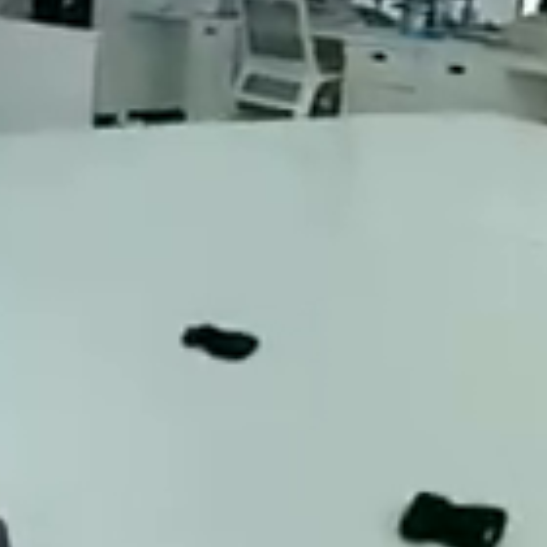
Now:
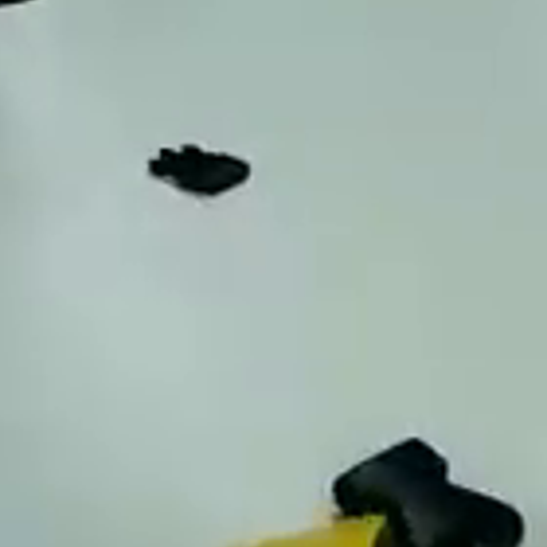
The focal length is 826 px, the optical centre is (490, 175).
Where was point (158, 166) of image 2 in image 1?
[190, 339]
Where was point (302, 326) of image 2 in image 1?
[335, 445]
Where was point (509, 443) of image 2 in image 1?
[487, 500]
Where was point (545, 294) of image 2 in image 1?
[484, 421]
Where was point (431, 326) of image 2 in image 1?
[418, 441]
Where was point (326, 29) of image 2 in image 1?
[258, 235]
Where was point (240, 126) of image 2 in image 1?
[228, 314]
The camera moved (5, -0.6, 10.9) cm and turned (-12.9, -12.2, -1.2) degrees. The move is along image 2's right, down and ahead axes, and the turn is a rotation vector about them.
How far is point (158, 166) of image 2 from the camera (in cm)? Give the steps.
In image 1: (190, 339)
Lens distortion: too large to triangulate
Depth ≈ 25.4 cm
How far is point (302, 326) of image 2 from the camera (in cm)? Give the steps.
In image 1: (335, 445)
Lens distortion: too large to triangulate
Depth ≈ 18.7 cm
